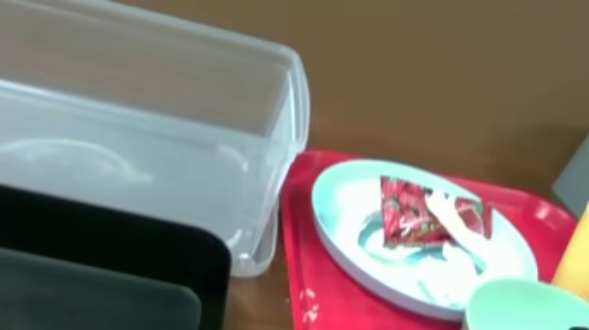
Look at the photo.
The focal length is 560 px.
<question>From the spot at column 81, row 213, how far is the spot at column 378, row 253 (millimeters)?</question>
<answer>Approx. 204mm</answer>
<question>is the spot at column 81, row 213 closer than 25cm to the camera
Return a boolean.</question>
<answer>False</answer>
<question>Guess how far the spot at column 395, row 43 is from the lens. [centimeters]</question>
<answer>Approx. 59.7cm</answer>
